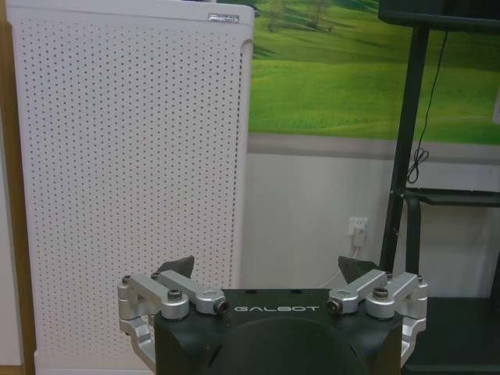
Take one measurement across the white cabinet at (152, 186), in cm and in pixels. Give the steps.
Physical size ≈ 54.3 cm
Opposite edges: (25, 186), (244, 186)
Size in the image = 244 - 25 = 219 px
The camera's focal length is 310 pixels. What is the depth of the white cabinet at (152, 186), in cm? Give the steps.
Depth = focal length * physical size / size in the image = 310 * 54.3 / 219 = 76.9 cm
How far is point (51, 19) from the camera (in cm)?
68.6
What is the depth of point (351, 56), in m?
1.218
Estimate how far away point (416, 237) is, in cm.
107.4
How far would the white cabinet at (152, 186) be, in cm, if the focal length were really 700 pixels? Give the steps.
Depth = focal length * physical size / size in the image = 700 * 54.3 / 219 = 173.6 cm
